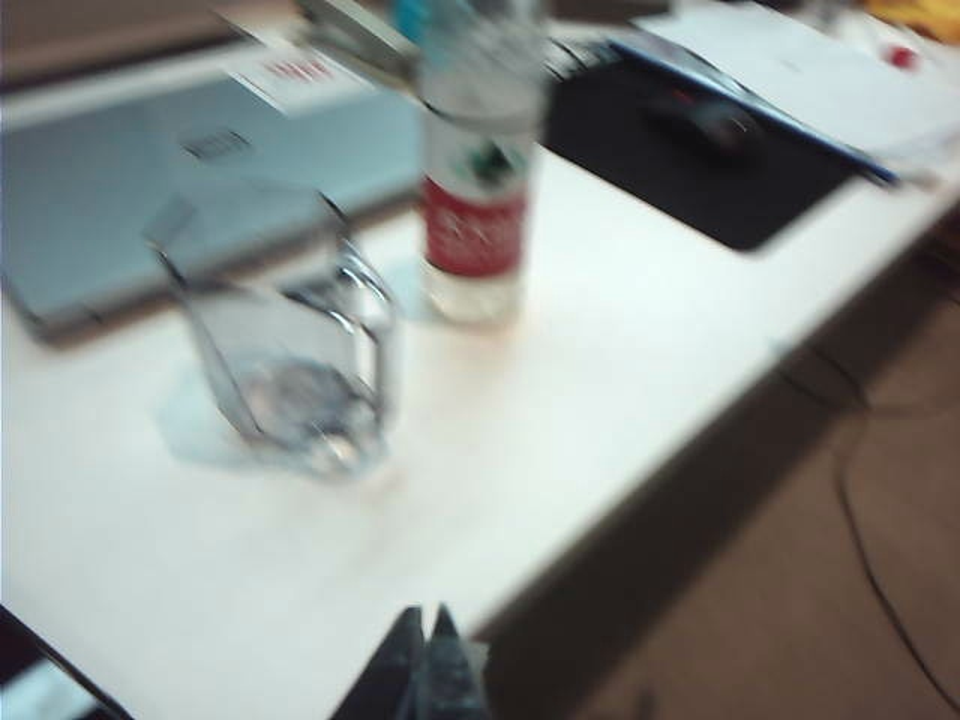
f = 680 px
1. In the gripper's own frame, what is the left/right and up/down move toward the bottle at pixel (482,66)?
2 mm to the right, 47 mm up.
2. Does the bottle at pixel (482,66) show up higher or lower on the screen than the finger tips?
Higher.
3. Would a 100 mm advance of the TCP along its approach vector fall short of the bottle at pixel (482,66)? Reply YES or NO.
YES.
